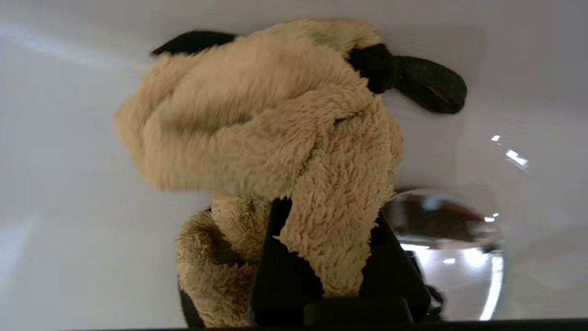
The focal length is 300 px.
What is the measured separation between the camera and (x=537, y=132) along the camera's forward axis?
0.124 metres

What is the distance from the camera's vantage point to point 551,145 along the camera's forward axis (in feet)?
0.405

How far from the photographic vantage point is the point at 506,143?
0.126 meters

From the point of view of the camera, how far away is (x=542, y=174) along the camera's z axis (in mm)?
123

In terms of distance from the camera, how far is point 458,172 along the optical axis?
0.128 metres

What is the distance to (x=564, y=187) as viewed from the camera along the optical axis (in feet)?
0.404

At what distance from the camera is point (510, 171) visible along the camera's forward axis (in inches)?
4.92

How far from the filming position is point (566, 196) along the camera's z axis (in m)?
0.125

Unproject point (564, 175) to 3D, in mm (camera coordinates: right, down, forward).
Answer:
(114, 3, 122)

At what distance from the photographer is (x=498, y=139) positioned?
0.126 meters
